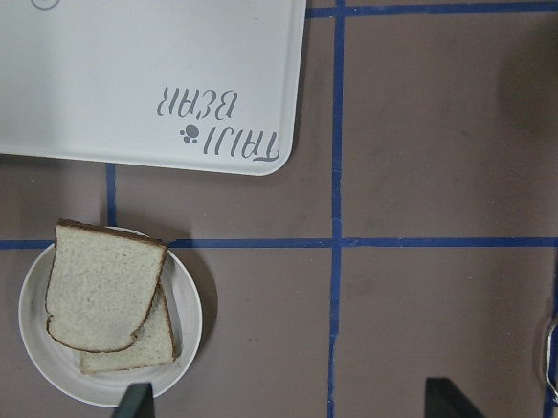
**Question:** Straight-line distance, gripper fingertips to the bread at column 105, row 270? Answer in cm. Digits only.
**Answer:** 32.3

